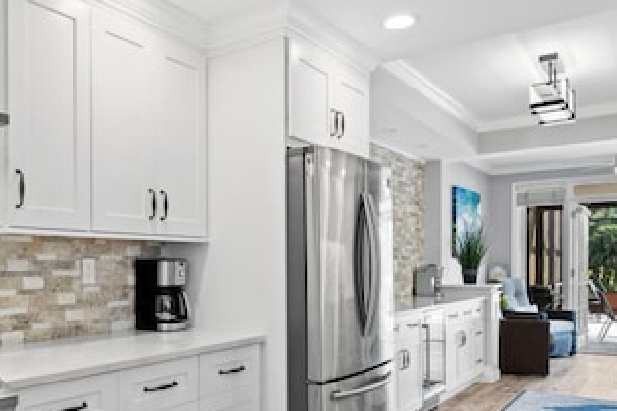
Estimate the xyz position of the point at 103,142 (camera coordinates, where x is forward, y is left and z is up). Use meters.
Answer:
(2.56, 0.88, 0.27)

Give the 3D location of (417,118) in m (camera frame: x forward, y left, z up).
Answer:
(5.73, -0.89, 0.72)

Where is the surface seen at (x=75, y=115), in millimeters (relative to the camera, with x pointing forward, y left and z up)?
(2436, 950, 372)

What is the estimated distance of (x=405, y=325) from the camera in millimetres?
4806

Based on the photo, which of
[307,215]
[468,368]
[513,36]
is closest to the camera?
[307,215]

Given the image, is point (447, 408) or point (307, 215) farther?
point (447, 408)

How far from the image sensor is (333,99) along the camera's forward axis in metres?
3.50

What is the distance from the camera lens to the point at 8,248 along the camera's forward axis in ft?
7.96

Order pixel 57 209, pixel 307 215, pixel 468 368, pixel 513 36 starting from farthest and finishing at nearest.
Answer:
pixel 468 368
pixel 513 36
pixel 307 215
pixel 57 209

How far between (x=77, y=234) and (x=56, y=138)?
0.39 metres

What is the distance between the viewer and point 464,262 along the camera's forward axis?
7.34m

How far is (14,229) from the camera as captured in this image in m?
2.11

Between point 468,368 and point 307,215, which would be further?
point 468,368

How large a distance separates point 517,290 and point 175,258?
6.25 m

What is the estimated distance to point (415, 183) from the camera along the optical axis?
23.7ft

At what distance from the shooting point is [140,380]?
218 cm

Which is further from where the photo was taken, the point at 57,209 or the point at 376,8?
the point at 376,8

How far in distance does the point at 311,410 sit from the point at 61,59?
1.90 meters

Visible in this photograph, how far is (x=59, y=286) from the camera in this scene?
8.70 feet

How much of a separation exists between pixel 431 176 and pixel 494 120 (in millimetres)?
853

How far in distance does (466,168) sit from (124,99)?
6449mm

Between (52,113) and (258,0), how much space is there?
114 cm

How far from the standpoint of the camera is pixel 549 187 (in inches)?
375
